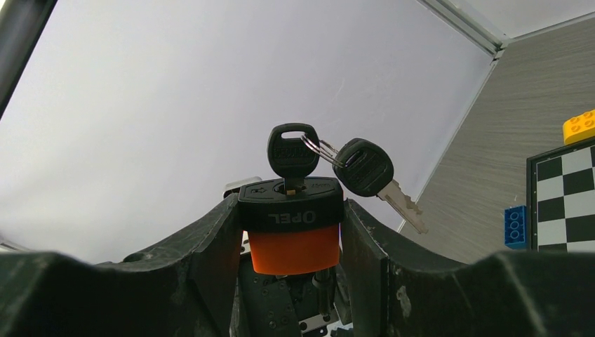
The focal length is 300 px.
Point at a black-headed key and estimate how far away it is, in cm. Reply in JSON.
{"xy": [292, 154], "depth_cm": 12.8}
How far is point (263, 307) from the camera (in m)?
0.242
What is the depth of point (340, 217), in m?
0.134
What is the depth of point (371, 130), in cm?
80.0
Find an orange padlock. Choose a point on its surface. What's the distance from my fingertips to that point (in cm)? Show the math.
Where the fingertips would meet: pixel (292, 203), depth ≈ 14.9 cm
Orange padlock: pixel (293, 246), depth ≈ 13.5 cm
Forward = object depth − fingertip depth = 13.5 − 14.9 = -1.4 cm
Right of the fingertips ≈ 0.1 cm
Down from the fingertips ≈ 1.7 cm
Total distance = √(forward² + right² + down²) = √((-1.4)² + 0.1² + 1.7²) = 2.2 cm
